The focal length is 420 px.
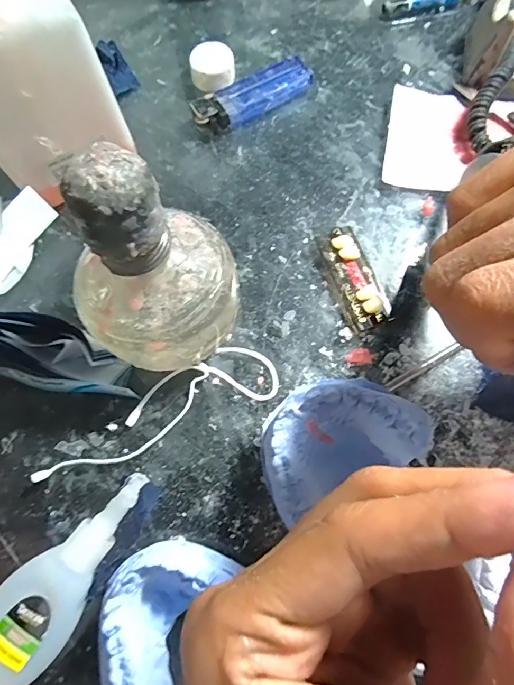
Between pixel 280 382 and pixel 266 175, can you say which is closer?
pixel 280 382

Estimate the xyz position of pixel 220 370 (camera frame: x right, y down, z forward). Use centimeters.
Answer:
(-1.9, 1.5, 21.7)

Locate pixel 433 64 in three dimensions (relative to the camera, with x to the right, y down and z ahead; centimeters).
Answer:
(12.1, -19.0, 28.7)

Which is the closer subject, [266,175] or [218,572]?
[218,572]

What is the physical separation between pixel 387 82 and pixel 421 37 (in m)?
0.052

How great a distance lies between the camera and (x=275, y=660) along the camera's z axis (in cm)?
8.5

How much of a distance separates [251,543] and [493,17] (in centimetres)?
33.5

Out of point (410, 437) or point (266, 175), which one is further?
point (266, 175)

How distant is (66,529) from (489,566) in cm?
18.1

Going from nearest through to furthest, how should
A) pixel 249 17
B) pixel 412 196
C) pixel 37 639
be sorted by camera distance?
pixel 37 639
pixel 412 196
pixel 249 17

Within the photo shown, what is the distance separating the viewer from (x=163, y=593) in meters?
0.181

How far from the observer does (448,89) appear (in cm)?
27.3

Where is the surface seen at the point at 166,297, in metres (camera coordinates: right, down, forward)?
(-0.038, -0.019, 0.179)

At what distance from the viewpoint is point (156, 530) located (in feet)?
0.638

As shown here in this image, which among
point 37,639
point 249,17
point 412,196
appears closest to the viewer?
point 37,639

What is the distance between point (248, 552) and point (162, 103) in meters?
0.280

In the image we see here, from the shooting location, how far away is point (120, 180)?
136mm

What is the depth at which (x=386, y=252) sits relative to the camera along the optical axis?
240mm

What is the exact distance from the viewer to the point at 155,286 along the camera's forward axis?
178mm

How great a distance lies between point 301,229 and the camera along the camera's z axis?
24.6cm

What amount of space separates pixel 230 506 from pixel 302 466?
42 millimetres

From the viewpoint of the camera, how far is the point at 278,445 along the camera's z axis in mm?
175

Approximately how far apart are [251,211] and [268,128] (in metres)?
0.065
